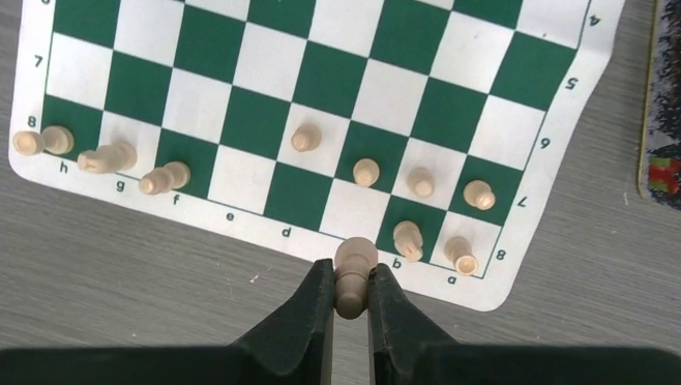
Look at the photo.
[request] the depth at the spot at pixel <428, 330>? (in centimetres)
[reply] 9
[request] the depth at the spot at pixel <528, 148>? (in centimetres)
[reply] 27
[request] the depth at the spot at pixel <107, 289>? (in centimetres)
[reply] 31
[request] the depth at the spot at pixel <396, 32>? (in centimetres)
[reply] 26
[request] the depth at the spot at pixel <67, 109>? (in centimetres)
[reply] 28
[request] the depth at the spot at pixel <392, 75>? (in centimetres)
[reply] 27
